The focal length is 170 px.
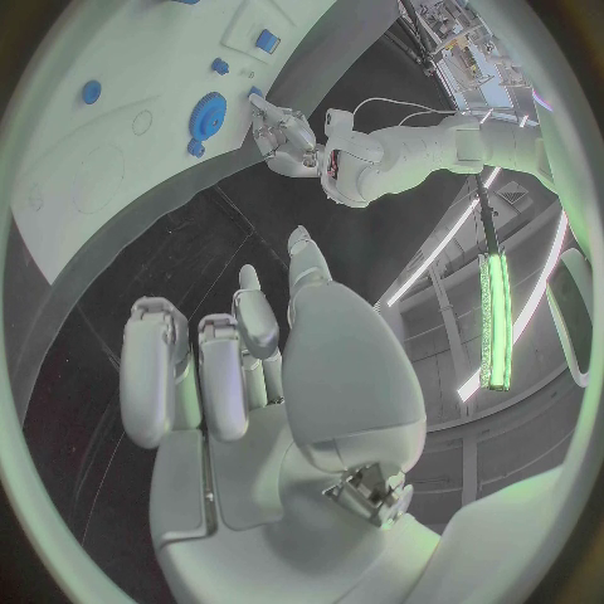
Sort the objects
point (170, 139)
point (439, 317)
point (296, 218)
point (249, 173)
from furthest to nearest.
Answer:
point (439, 317) → point (296, 218) → point (249, 173) → point (170, 139)

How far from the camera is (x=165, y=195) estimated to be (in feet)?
0.68

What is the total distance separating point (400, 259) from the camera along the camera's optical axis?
118.7 centimetres

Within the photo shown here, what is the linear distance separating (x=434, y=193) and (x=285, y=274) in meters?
1.25

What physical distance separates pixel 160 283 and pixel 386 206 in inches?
52.50

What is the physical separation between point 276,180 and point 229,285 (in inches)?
20.79

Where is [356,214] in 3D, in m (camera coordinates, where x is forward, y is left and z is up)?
(1.008, -0.388, 0.450)

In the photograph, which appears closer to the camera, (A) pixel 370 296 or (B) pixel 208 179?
(B) pixel 208 179

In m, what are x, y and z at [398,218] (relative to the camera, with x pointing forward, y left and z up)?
(1.034, -0.726, 0.476)

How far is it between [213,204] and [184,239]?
202 millimetres

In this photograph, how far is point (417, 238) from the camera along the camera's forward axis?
3.636 ft

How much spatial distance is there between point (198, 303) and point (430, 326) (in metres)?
3.10

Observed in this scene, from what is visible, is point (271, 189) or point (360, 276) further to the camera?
point (360, 276)

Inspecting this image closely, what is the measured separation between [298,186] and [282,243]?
11.33 inches

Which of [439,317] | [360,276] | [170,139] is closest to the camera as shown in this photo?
[170,139]

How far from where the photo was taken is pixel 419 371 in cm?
216.0

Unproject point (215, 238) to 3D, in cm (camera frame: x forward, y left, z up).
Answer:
(73.7, 38.7, 24.0)

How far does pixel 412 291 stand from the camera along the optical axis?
2802mm

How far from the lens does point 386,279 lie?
1267mm

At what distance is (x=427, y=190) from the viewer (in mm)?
934

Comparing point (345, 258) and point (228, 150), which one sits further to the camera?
point (345, 258)

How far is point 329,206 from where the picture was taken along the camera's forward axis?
97.8cm

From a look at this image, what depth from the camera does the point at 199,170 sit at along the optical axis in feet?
0.83
